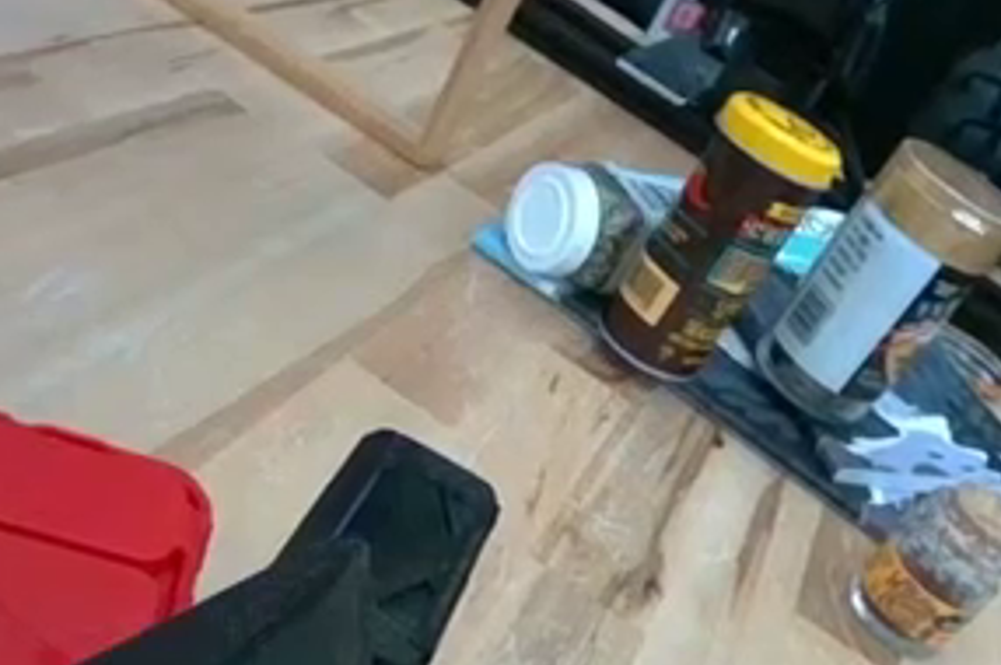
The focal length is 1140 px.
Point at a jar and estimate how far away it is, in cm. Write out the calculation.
Pixel: (701, 264)
Endpoints: (633, 361), (796, 117)
Size in the image = sqrt((796 - 633)**2 + (361 - 117)**2) = 293 px
Actual size ~ 11.2 cm
Distance from the camera = focal length * actual size / size in the image = 1140 * 11.2 / 293 = 43.6 cm
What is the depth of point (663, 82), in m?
0.708
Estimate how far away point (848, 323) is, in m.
0.460
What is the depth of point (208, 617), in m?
0.087
